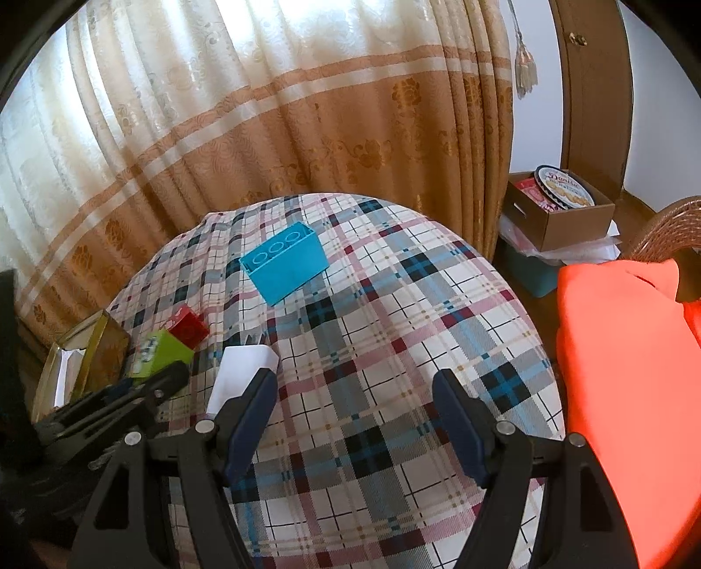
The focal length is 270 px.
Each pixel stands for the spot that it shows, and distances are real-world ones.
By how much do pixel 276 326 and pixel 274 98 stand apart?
0.469 metres

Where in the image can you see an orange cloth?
(627, 394)

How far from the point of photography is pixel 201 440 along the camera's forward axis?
0.065 meters

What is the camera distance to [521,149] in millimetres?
722

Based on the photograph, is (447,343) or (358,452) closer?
(358,452)

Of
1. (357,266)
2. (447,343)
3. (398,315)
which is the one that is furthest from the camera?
(357,266)

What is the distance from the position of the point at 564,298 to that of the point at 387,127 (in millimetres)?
524

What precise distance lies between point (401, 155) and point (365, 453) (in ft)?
2.226

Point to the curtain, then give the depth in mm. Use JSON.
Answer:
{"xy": [263, 131], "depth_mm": 402}

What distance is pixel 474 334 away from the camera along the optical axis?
0.149 metres

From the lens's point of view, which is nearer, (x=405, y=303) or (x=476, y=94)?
(x=405, y=303)

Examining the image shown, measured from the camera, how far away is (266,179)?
0.473 metres

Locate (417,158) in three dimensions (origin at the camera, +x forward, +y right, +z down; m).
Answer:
(0.628, 0.172, -0.381)

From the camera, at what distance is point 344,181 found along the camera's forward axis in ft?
1.945

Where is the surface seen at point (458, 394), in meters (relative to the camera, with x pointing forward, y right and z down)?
(0.090, 0.039, 0.034)

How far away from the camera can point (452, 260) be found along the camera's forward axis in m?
0.191

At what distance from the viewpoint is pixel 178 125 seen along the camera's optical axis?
0.352 metres

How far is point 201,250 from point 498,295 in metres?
0.344

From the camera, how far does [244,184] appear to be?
1.594 ft
